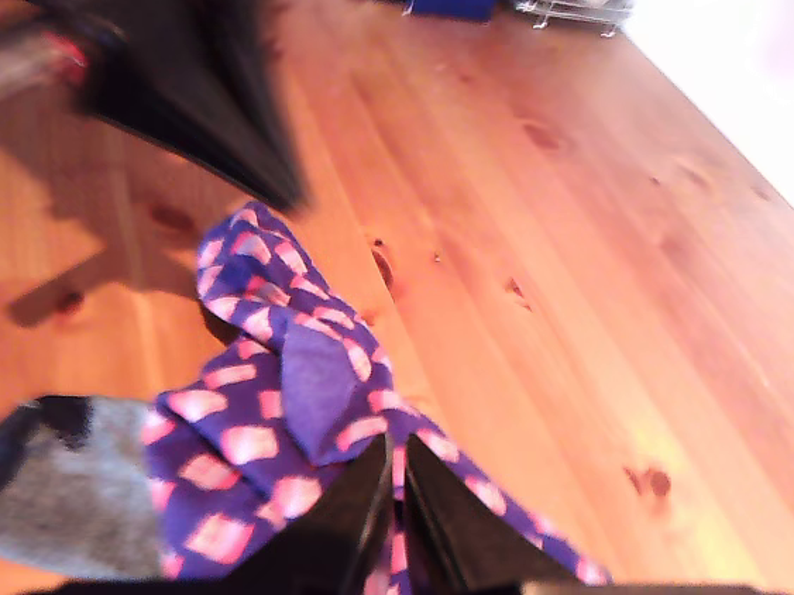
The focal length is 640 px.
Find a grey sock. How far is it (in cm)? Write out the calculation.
Pixel: (50, 495)
Endpoints: (54, 396), (54, 570)
Size in the image = 570 - 396 = 174 px
Physical size ≈ 8.1 cm
Depth = focal length × physical size / size in the image = 640 × 8.1 / 174 = 29.8 cm
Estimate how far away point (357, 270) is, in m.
0.409
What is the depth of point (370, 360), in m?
0.297
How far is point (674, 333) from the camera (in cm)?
44.6
